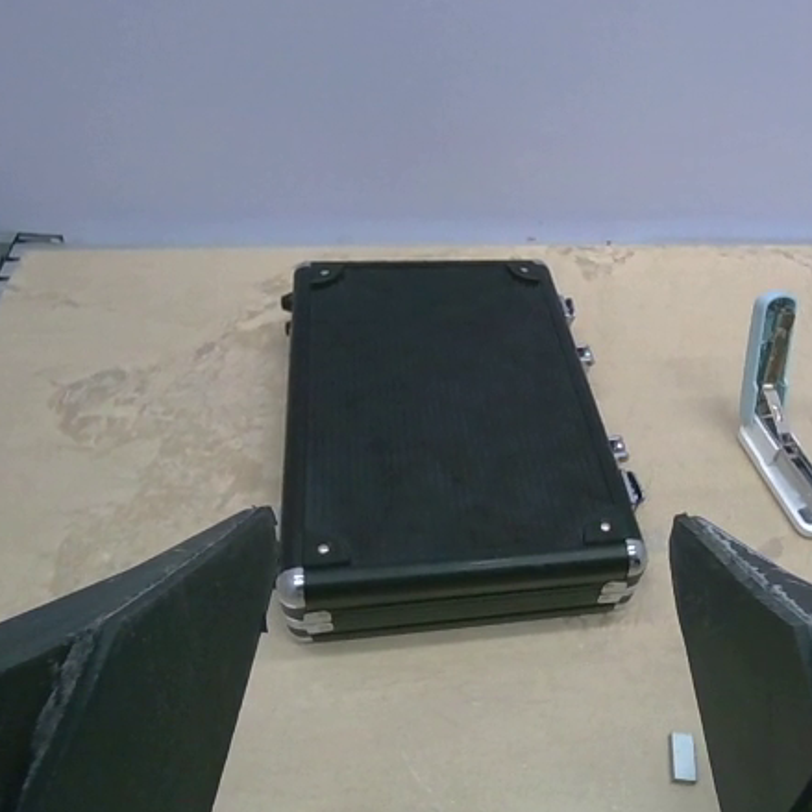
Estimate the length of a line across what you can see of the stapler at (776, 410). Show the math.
True size ≈ 16.4 cm
Edges: (754, 307), (802, 533)
Apparent size = sqrt((802 - 754)^2 + (533 - 307)^2) = 231 px
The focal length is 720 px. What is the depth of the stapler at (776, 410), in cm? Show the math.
Distance = focal length * true size / apparent size = 720 * 16.4 / 231 = 51.1 cm
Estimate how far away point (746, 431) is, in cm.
55.3
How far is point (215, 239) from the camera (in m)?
0.698
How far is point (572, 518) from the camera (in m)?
0.418
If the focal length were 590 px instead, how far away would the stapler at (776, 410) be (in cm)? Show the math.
Distance = focal length * true size / apparent size = 590 * 16.4 / 231 = 41.9 cm
